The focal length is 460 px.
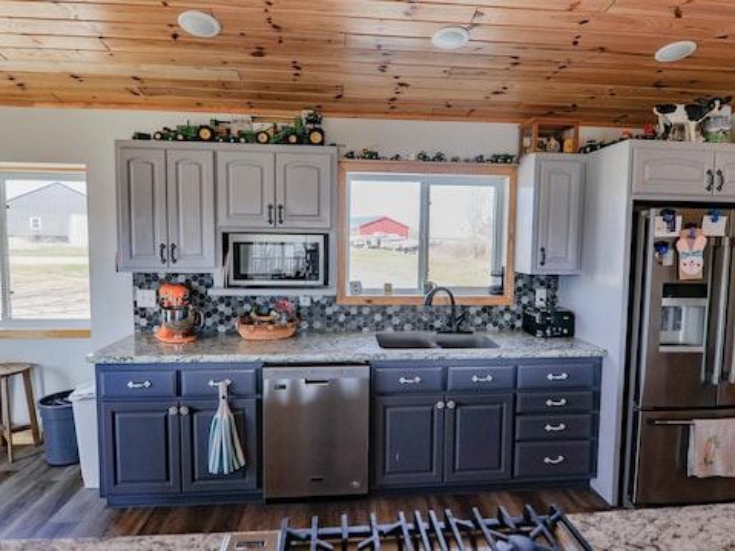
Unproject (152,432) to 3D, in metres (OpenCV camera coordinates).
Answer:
(-1.19, 0.87, 2.61)

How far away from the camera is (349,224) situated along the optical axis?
3.31 m

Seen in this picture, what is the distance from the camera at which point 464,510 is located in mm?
2663

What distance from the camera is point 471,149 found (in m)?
3.26

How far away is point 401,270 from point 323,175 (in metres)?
0.92

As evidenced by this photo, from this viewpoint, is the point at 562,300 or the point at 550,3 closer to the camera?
the point at 550,3

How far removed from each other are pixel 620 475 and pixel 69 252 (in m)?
3.99

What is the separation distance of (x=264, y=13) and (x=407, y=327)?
6.89 feet

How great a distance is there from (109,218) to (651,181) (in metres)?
3.42

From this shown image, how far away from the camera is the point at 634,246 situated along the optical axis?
2.56 metres

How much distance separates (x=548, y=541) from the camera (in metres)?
0.94

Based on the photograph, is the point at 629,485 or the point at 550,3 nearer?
the point at 550,3

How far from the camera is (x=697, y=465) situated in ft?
8.28

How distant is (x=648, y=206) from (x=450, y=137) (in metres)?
1.35

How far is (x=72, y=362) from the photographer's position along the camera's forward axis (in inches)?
133

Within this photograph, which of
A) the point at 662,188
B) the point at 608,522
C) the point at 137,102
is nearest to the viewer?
the point at 608,522

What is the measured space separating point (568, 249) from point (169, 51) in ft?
8.67

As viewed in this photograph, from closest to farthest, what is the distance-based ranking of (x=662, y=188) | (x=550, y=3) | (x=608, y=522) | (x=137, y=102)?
(x=608, y=522), (x=550, y=3), (x=662, y=188), (x=137, y=102)

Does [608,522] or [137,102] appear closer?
[608,522]

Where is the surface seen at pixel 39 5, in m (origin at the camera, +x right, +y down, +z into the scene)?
(-1.49, -1.23, 2.15)

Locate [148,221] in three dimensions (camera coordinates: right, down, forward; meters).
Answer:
(-1.35, -0.33, 2.89)

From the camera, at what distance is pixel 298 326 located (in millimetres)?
3223

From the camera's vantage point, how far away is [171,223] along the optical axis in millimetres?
2899
